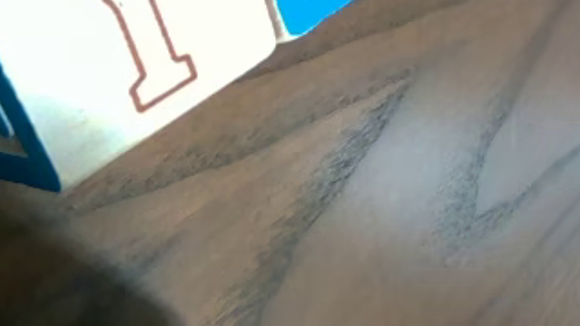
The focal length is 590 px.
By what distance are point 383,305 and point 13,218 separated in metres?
0.095

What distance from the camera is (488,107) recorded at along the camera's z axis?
177 millimetres

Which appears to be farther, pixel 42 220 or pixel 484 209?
pixel 484 209

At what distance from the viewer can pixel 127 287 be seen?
88mm

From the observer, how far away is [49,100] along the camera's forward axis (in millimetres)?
46

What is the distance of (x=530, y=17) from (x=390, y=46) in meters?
0.075

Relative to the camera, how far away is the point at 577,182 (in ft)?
0.775

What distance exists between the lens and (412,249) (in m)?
0.152

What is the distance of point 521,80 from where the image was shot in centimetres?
19.3

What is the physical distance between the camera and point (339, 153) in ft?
0.417

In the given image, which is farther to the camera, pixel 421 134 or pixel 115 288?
pixel 421 134

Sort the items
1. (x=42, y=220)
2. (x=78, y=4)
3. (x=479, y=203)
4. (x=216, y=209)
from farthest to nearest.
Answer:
(x=479, y=203), (x=216, y=209), (x=42, y=220), (x=78, y=4)

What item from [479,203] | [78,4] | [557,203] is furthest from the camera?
[557,203]

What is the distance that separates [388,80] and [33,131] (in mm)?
104

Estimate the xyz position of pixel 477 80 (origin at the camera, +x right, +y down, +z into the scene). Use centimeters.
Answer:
(5.0, -2.2, 17.1)

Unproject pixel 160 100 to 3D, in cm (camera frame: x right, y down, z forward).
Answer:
(-1.2, -0.6, 5.5)

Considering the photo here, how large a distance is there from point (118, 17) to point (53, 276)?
1.75 inches

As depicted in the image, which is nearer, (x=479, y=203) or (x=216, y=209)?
(x=216, y=209)

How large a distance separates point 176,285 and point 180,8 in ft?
0.178

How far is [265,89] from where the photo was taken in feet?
0.359

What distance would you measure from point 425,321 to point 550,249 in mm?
84

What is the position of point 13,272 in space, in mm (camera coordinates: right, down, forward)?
(-37, 15, 74)

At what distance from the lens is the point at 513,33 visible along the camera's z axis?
0.186 m
